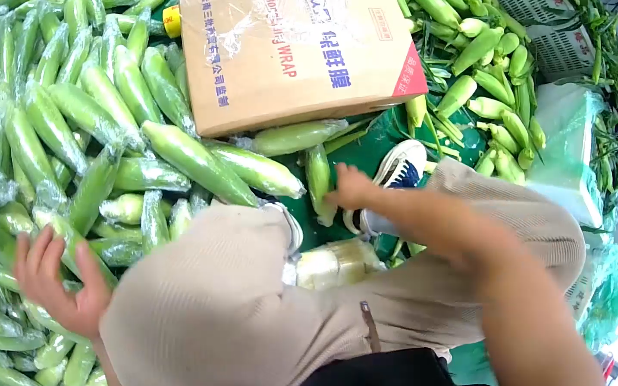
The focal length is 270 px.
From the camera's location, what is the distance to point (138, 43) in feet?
1.424

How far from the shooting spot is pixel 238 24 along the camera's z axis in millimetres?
382

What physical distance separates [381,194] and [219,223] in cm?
25.3

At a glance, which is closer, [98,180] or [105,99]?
[98,180]

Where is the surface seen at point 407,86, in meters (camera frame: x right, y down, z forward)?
(0.186, -0.198, 0.443)

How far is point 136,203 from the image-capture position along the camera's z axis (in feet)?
1.215

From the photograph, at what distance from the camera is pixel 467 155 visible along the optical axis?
2.358 ft

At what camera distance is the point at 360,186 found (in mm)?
462

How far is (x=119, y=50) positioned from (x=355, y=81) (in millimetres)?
453

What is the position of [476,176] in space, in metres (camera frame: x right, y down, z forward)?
(0.315, -0.032, 0.425)

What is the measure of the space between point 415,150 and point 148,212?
588 millimetres

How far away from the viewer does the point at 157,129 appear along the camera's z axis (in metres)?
0.374

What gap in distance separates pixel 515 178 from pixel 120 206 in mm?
1074

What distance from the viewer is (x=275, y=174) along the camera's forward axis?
0.484 meters

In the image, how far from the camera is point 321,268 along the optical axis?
21.13 inches

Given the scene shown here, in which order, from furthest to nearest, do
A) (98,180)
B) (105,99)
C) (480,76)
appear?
1. (480,76)
2. (105,99)
3. (98,180)

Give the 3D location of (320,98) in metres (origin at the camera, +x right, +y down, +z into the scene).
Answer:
(0.021, -0.158, 0.425)

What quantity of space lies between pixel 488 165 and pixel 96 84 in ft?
3.241

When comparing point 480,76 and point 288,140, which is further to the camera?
point 480,76

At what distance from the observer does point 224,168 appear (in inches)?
16.81

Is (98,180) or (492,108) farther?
(492,108)

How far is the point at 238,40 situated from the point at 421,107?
18.53 inches

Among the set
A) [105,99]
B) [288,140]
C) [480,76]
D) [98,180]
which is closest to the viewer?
[98,180]
